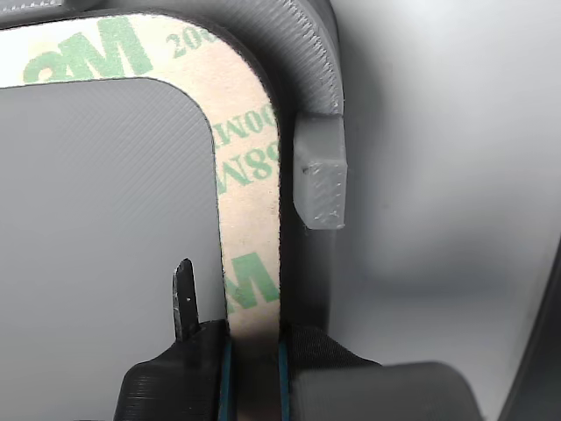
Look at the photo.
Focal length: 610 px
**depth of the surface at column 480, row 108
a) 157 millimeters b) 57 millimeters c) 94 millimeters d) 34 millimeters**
a

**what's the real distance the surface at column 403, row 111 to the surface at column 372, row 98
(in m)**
0.009 meters.

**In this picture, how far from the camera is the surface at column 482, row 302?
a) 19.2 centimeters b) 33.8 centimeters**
a

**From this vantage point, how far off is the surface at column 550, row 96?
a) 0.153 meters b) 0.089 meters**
a

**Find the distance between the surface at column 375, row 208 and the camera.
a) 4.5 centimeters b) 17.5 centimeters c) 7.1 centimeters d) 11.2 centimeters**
b

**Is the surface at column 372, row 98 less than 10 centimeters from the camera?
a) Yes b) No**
b

